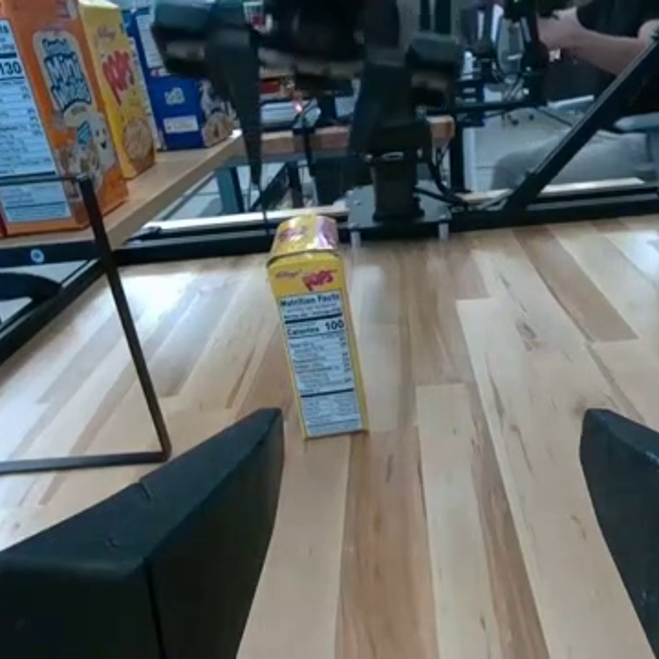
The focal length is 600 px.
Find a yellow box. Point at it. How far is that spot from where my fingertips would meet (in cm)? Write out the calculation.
Where the fingertips would meet: pixel (441, 439), depth ≈ 11.0 cm
Yellow box: pixel (306, 271), depth ≈ 33.2 cm
Forward = object depth - fingertip depth = 33.2 - 11.0 = 22.2 cm
Right of the fingertips ≈ -5.5 cm
Down from the fingertips ≈ -5.5 cm
Total distance = √(forward² + right² + down²) = √(22.2² + (-5.5)² + (-5.5)²) = 23.5 cm
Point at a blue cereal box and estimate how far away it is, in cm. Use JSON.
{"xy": [193, 116], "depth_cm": 56.0}
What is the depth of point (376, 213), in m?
0.74
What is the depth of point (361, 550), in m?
0.30
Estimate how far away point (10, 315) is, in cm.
62.2
